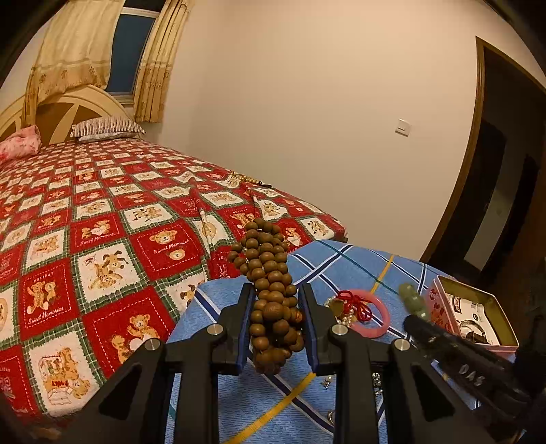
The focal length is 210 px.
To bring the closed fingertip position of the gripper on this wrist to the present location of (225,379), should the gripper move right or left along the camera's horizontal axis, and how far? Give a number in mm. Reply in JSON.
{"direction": "left", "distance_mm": 36}

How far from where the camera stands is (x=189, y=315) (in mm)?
165

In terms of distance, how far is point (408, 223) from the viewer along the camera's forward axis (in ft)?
3.795

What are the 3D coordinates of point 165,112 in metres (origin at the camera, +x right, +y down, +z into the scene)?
(-1.087, -1.217, 1.615)

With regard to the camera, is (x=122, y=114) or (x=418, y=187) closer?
(x=418, y=187)

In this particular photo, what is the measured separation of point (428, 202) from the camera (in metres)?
1.047

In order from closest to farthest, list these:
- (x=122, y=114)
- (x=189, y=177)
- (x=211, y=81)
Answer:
1. (x=189, y=177)
2. (x=122, y=114)
3. (x=211, y=81)

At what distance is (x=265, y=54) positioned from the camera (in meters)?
1.245

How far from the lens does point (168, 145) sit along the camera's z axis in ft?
6.100

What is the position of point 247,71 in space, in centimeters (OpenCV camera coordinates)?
(-23.9, -139.2, 137.7)

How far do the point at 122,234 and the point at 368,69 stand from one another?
5.038 ft

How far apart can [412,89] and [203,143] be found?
1.865m

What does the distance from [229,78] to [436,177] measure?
6.017 ft

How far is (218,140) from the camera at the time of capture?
69.24 inches

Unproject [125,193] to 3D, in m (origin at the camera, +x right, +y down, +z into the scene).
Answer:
(-0.333, -0.095, 0.375)

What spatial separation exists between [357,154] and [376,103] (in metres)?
0.382

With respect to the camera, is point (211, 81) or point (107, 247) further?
point (211, 81)

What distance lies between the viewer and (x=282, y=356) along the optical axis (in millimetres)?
98

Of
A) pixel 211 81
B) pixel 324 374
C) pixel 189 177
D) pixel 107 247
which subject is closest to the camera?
pixel 324 374

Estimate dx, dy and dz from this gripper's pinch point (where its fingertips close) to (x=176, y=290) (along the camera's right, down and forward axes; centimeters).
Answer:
(-10.8, 2.5, 7.7)

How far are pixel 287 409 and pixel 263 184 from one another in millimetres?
605

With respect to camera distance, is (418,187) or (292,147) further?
(292,147)

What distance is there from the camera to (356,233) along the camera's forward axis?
137.9cm

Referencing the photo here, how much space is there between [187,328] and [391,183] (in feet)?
4.399

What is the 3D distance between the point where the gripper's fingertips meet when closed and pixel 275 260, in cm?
2.0

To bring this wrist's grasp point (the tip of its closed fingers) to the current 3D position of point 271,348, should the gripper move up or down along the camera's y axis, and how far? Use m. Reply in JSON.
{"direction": "down", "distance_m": 0.024}

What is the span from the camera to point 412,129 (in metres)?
0.958
